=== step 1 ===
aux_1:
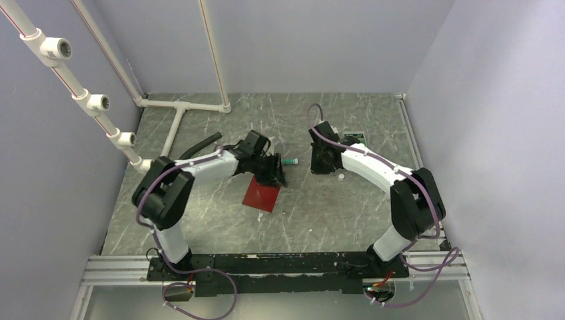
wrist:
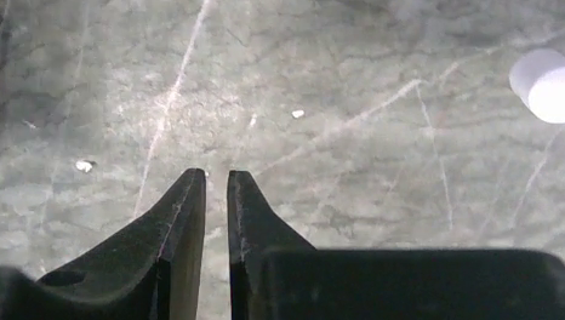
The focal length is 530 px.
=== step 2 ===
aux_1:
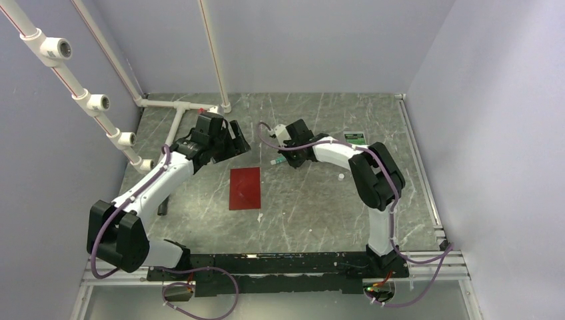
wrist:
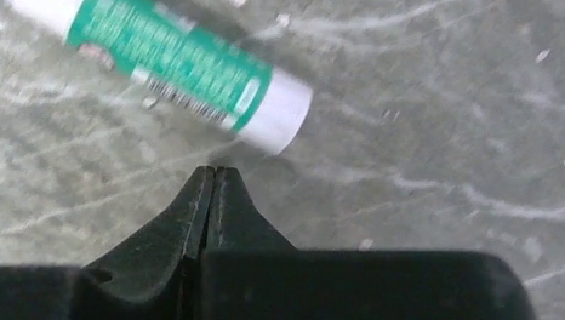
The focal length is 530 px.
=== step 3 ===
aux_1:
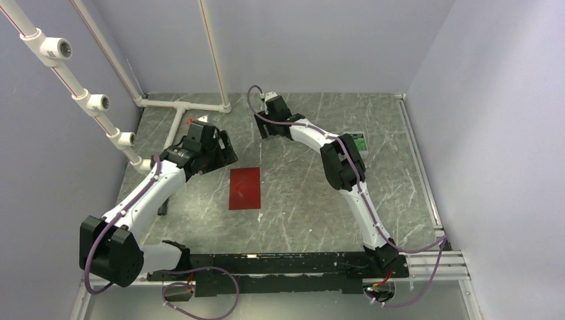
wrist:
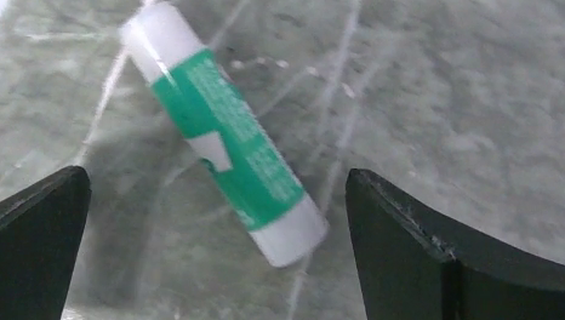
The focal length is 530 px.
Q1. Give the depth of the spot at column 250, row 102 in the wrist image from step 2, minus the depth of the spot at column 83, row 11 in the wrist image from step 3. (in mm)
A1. -20

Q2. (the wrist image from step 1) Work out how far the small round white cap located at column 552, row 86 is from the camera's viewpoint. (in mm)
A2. 176

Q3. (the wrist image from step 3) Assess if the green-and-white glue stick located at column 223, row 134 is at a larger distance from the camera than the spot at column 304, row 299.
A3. No

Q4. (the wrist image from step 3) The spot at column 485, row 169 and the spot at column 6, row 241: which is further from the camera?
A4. spot at column 485, row 169

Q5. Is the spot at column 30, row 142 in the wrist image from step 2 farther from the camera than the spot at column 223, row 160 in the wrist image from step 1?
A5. No

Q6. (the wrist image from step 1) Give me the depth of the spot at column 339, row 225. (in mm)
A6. 232

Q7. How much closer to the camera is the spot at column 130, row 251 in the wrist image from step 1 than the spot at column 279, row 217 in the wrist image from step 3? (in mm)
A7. 59

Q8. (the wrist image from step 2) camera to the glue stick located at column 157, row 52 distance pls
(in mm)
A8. 118

